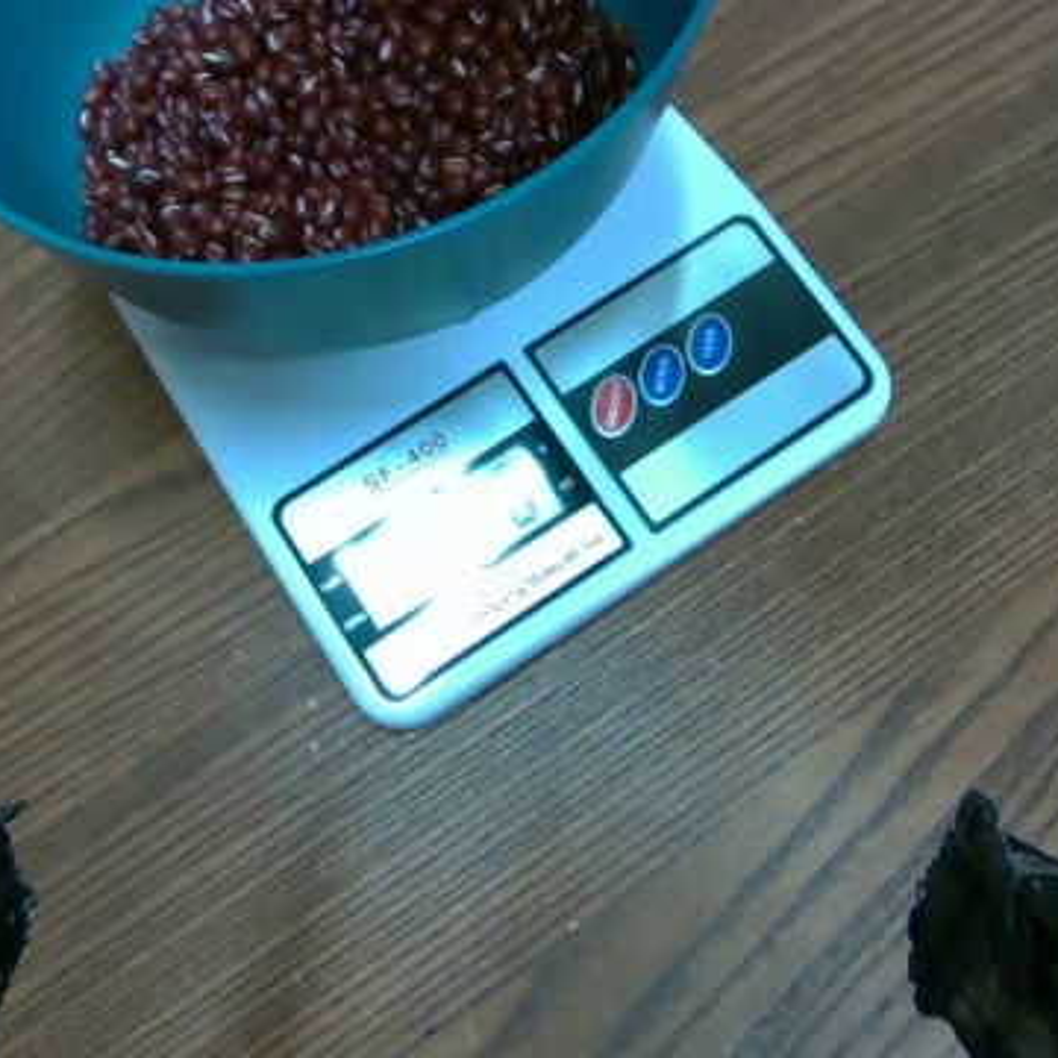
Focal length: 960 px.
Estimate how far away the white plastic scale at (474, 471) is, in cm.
24.1
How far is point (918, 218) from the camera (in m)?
0.26
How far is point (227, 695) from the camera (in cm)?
23.7
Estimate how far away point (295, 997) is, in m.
0.21
